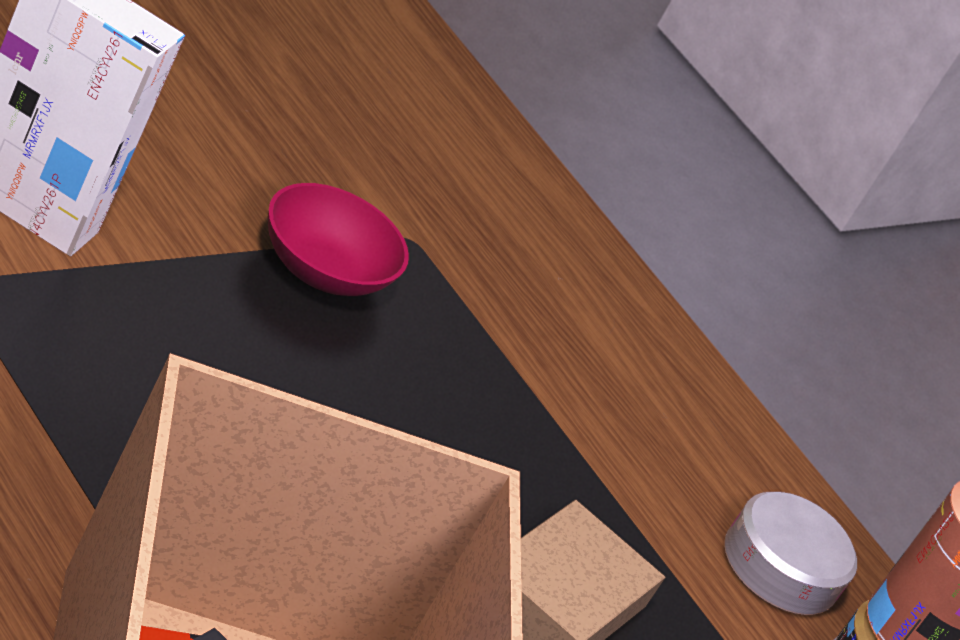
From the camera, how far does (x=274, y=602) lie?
4.686 feet

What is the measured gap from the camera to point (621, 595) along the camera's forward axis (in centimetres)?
156.3

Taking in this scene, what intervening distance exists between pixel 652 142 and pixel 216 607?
7.542 feet

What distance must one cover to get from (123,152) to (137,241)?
9.2 centimetres

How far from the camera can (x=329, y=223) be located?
69.21 inches

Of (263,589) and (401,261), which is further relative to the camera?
(401,261)

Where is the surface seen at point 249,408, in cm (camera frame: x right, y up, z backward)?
(-12.1, -4.7, -134.1)

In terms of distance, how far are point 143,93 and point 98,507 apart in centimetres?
29.7

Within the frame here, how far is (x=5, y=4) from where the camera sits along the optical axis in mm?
1812

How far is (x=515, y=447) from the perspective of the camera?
167.8 cm

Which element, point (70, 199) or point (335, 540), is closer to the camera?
point (335, 540)

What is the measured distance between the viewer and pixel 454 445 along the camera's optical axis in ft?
5.421

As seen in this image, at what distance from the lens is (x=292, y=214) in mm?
1742

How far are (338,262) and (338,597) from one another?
14.59 inches

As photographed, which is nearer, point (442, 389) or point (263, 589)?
point (263, 589)

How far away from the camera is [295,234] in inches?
68.56

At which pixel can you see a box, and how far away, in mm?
(580,578), 1558 mm

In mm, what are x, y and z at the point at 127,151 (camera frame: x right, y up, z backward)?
(-222, 106, -1606)
